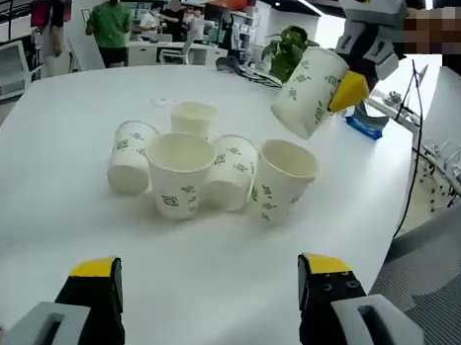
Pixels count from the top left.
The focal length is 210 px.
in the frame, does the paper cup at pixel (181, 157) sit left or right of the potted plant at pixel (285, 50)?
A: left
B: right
A
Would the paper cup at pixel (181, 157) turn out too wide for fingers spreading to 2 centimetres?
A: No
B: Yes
B
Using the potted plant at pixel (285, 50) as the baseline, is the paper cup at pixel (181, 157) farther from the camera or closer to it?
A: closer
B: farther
A
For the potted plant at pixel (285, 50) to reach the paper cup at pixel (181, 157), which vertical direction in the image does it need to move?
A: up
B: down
B
